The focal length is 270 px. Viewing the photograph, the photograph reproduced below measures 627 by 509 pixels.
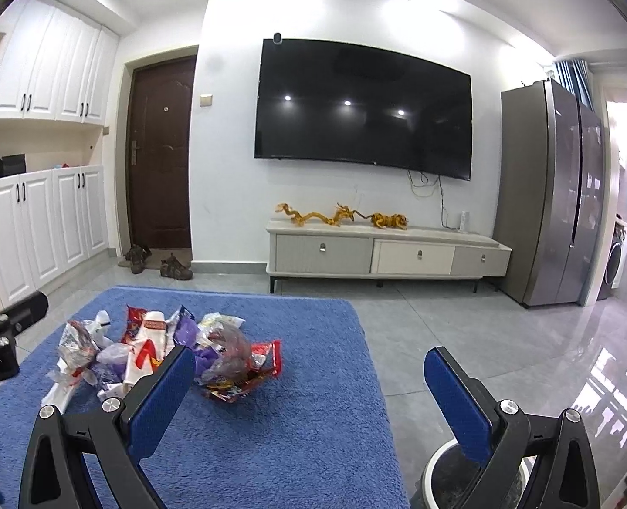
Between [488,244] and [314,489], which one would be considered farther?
[488,244]

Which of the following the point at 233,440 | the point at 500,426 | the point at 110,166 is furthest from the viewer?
the point at 110,166

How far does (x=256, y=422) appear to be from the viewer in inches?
10.12

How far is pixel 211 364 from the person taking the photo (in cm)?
28.6

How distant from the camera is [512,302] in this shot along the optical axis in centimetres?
162.0

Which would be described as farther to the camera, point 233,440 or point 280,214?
point 280,214

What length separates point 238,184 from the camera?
1717 mm

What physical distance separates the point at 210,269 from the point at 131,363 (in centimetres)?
171.8

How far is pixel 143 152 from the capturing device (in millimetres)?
2136

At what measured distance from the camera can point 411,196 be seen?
181.0cm

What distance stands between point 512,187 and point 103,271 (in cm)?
348.9

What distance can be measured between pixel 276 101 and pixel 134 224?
1.93 meters

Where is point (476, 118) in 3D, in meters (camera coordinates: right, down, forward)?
(1.297, -1.111, 1.657)

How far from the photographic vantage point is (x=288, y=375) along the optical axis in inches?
13.41

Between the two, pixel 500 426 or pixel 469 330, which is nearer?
pixel 500 426

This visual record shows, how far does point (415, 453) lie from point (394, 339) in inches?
25.59

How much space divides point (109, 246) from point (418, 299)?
283.2 centimetres

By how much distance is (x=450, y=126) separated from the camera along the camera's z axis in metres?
1.61

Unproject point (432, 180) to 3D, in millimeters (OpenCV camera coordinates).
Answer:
(866, -555, 1786)

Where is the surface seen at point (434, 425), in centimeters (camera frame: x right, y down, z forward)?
(40.9, 56.4, 69.9)

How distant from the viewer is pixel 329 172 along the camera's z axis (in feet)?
5.66

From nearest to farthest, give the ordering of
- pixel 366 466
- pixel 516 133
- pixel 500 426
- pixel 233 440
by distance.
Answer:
pixel 500 426 → pixel 366 466 → pixel 233 440 → pixel 516 133

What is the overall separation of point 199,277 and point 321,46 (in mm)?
1835
